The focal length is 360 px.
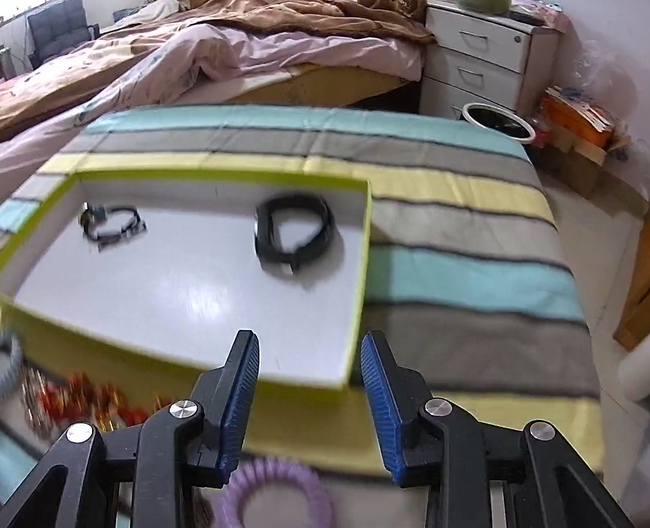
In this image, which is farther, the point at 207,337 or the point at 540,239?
the point at 540,239

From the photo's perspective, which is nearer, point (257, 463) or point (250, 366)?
point (250, 366)

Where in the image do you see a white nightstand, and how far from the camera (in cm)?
(477, 51), 94.3 cm

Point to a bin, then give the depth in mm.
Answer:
(497, 120), 1003 mm

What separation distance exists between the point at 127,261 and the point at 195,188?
8.1 centimetres

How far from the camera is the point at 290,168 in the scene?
1.025 feet

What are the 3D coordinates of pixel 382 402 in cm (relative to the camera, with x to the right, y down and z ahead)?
(1.5, 3.7, 8.9)

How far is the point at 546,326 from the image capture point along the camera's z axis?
0.630 ft

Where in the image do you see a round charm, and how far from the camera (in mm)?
[111, 222], 264 mm

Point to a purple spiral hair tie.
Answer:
(276, 514)

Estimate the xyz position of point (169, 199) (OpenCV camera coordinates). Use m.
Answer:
(-0.133, -0.055, 0.279)

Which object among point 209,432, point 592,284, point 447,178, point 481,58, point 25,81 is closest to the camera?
point 209,432

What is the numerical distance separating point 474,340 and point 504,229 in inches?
4.33

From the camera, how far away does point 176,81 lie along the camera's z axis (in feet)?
2.304

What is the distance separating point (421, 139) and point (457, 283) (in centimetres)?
18.8

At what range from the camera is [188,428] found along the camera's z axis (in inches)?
2.79

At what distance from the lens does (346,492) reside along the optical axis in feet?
0.461

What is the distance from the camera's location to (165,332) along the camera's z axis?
19.6 cm

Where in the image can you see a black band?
(293, 235)

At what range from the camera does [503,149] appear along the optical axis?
13.27 inches

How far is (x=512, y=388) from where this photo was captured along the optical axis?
0.169m

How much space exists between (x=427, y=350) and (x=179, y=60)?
2.622ft
